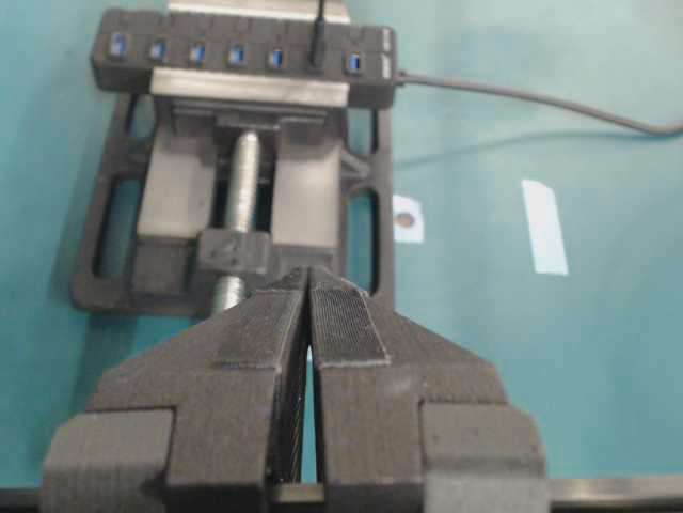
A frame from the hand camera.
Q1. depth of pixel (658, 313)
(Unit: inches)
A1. 14.1

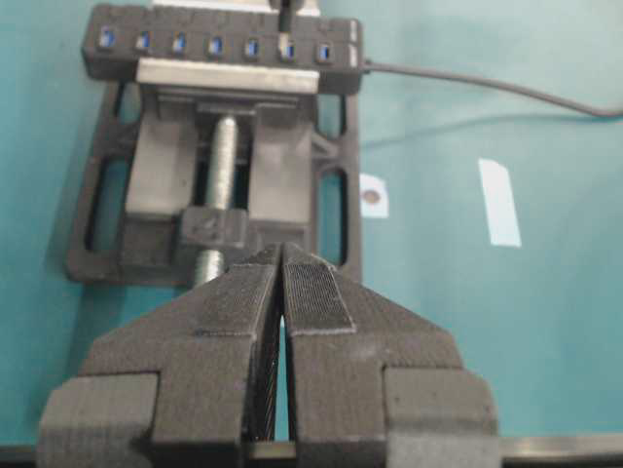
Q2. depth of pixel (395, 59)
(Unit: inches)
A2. 17.0

